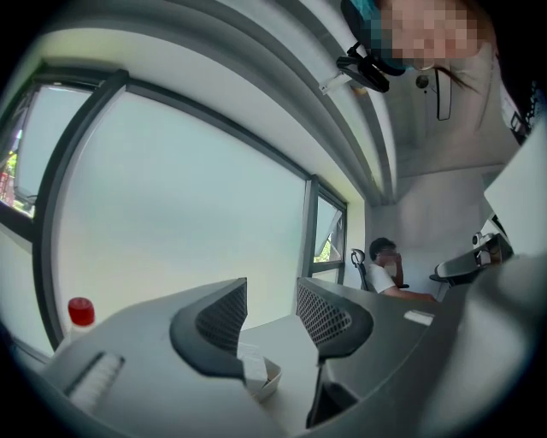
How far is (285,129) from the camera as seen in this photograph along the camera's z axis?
0.71 metres

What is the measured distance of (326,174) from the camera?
1.15m

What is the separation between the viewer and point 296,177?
117.1 cm

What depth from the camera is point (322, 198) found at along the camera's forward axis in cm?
141.8

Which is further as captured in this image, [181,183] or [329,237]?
[329,237]

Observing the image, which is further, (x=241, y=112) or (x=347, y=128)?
(x=347, y=128)

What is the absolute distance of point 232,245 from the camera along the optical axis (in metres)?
0.72

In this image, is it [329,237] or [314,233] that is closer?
[314,233]

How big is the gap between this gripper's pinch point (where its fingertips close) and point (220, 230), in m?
0.65

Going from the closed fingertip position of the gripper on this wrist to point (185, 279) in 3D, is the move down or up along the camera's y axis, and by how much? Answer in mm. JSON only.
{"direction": "down", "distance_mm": 258}

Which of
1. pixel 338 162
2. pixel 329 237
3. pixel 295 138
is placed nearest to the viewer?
pixel 295 138

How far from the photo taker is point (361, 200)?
1.57 metres

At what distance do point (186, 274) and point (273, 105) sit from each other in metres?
0.97

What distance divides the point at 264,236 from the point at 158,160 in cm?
76.5

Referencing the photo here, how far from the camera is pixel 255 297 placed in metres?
0.79

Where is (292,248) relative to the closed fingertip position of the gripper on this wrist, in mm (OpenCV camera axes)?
(162, 214, 956)

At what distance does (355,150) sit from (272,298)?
1.49 metres

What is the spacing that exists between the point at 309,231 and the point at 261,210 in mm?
495

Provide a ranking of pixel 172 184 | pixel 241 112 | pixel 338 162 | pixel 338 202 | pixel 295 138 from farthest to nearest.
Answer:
pixel 338 202 → pixel 338 162 → pixel 295 138 → pixel 241 112 → pixel 172 184

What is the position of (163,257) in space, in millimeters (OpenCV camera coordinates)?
(-506, 187, 483)

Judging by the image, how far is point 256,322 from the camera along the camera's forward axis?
2.536ft

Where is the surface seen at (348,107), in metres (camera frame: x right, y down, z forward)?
(0.494, -0.717, 0.620)

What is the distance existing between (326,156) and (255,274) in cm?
99.9

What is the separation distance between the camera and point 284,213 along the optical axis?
1028 mm

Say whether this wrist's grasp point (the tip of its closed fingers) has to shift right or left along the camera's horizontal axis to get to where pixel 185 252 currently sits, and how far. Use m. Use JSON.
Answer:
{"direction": "left", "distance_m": 0.434}

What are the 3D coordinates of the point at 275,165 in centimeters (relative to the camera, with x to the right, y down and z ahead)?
(2.5, -41.7, 100.3)

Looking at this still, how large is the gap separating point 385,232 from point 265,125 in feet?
8.68
